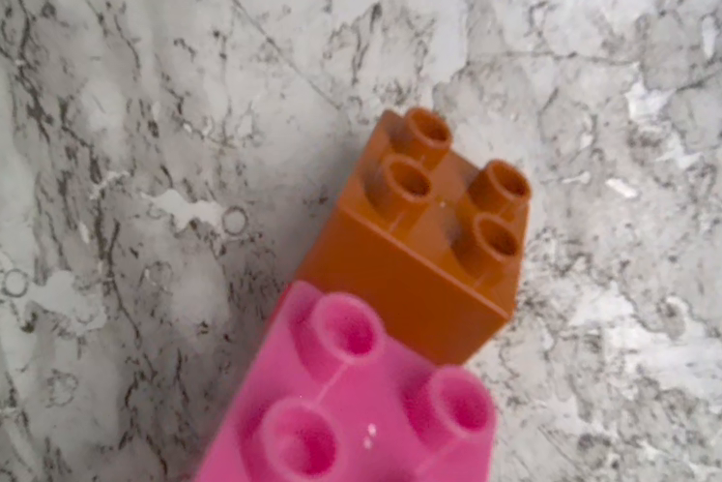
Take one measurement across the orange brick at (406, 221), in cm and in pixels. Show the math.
Physical size ≈ 3.0 cm
Edge pixels: (346, 185), (517, 289)
Apparent size = √((517 − 346)² + (289 − 185)²) = 200 px
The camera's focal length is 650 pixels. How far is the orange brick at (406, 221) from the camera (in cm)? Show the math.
Depth = focal length × physical size ÷ apparent size = 650 × 3.0 ÷ 200 = 9.8 cm
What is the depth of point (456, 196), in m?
0.106
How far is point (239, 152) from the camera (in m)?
0.127
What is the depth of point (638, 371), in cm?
13.2
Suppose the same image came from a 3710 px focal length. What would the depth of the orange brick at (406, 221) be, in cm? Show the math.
Depth = focal length × physical size ÷ apparent size = 3710 × 3.0 ÷ 200 = 55.6 cm
